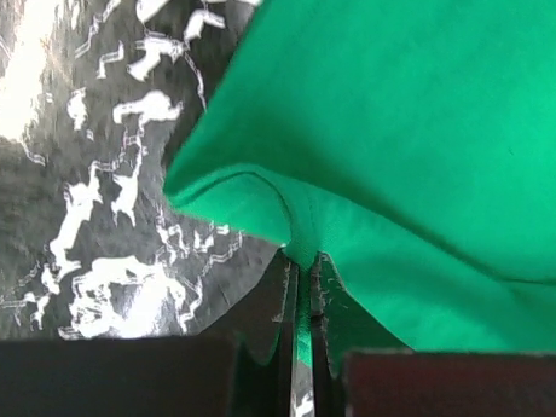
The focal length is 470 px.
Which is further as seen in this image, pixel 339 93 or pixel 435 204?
pixel 435 204

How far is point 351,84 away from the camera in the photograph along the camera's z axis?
0.573 ft

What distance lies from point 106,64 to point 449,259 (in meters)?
0.177

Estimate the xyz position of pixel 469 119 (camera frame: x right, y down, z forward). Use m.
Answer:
(0.080, -0.037, 0.190)

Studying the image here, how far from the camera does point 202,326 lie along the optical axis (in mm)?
85

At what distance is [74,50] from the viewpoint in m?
0.157

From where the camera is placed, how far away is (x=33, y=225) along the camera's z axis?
191mm

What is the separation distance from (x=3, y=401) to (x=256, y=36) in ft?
0.483

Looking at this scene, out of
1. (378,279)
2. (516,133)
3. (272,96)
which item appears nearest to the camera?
(272,96)

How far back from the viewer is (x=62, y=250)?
20.0 cm

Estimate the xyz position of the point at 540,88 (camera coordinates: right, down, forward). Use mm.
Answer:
(110, -50, 188)

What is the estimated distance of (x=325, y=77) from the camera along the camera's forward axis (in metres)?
0.172

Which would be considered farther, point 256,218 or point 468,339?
point 468,339

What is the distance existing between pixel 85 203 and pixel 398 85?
13.0 cm

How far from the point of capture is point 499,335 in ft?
0.811

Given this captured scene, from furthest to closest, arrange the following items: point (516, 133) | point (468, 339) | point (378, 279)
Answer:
point (468, 339)
point (378, 279)
point (516, 133)

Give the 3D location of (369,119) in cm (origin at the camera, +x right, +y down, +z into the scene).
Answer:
(3.6, -3.5, 18.4)

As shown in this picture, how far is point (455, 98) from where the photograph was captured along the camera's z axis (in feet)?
0.603

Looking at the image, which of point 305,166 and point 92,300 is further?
point 92,300

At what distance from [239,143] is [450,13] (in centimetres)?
9.0

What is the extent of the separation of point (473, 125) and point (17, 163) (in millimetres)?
178

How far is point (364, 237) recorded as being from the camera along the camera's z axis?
209mm

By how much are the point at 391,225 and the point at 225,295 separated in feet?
0.279
